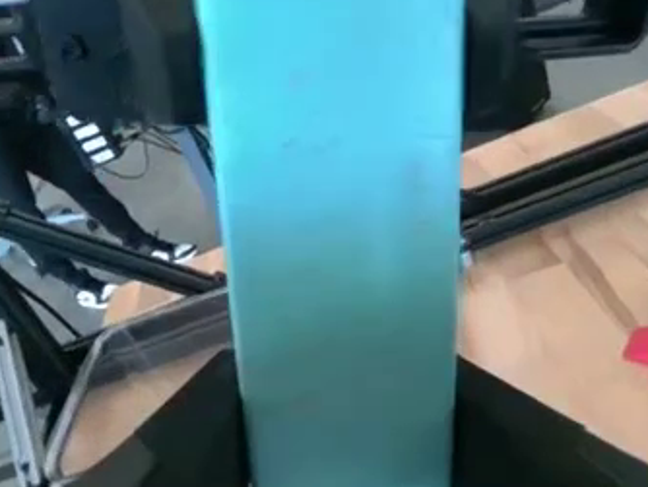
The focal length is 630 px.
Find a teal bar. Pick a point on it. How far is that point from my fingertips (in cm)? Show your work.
Where the fingertips would meet: pixel (348, 376), depth: about 10.9 cm
Teal bar: pixel (330, 4), depth: about 7.1 cm
Ahead = object depth - fingertip depth = 7.1 - 10.9 = -3.8 cm
Right of the fingertips: about -0.6 cm
Down from the fingertips: about -4.8 cm
Total distance = sqrt(ahead^2 + right^2 + down^2) = sqrt((-3.8)^2 + (-0.6)^2 + (-4.8)^2) = 6.2 cm
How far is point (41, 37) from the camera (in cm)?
15.4
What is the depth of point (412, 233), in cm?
8.0
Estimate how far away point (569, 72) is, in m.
2.798
